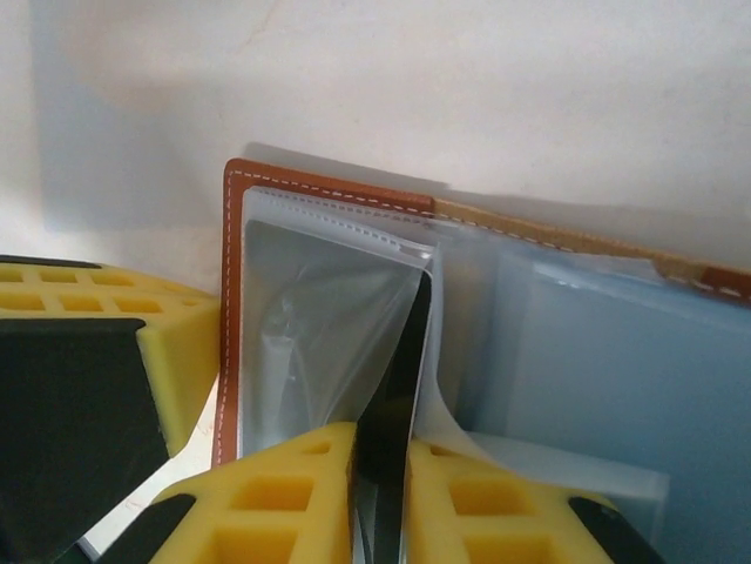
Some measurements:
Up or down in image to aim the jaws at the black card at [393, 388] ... Up.
